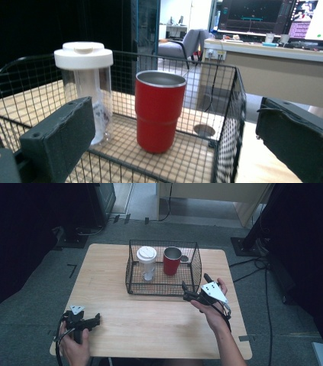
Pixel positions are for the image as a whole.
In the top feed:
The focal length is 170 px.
Q1. Measure the width of the tumbler at (x=160, y=110) from the image.
Options: 7 centimetres | 5 centimetres | 3 centimetres | 2 centimetres
A1. 7 centimetres

Q2. Tell me the distance from the viewpoint to the tumbler at (x=160, y=110).
Options: 42 centimetres | 25 centimetres
A2. 25 centimetres

Q3. Determine the distance from the bottle at (x=85, y=83) to the tumbler at (x=160, y=110).
Options: 12 centimetres | 110 centimetres | 25 centimetres | 52 centimetres
A3. 12 centimetres

Q4. The tumbler at (x=160, y=110): how long?
Options: 15 centimetres | 23 centimetres
A4. 15 centimetres

